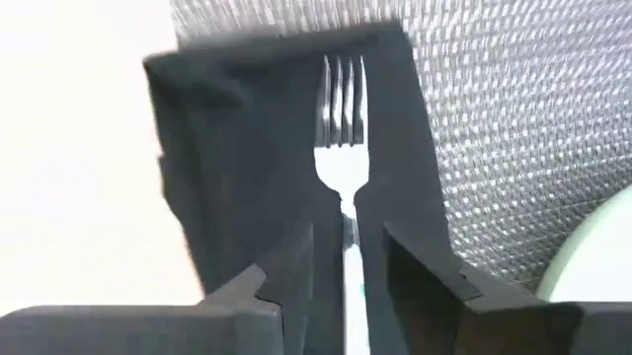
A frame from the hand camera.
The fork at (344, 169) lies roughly 5.8 centimeters from the fingertips.
